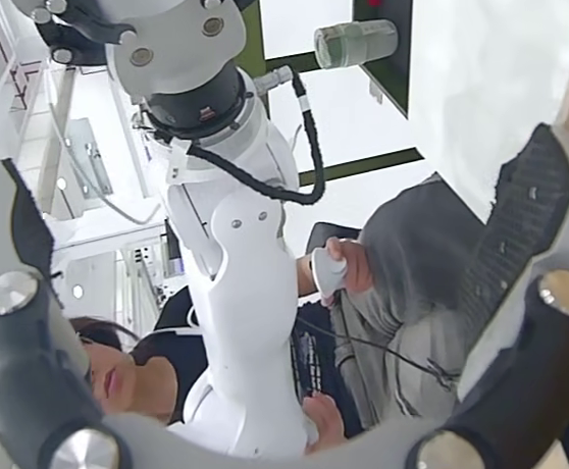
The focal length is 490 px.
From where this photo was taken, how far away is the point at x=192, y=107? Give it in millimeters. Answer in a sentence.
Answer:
The distance between the lens and the point at x=192, y=107 is 256 mm.
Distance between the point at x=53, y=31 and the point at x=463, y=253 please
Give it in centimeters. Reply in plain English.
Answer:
Straight-line distance, the point at x=53, y=31 to the point at x=463, y=253: 51.9 cm.
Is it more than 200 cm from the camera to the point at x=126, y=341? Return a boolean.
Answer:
false
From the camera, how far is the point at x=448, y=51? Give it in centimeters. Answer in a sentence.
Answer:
Looking through the camera, the point at x=448, y=51 is about 39.9 cm away.
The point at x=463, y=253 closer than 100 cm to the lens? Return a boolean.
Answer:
true
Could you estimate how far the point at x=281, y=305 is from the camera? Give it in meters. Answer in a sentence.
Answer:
The camera sees the point at x=281, y=305 at a depth of 0.396 m.
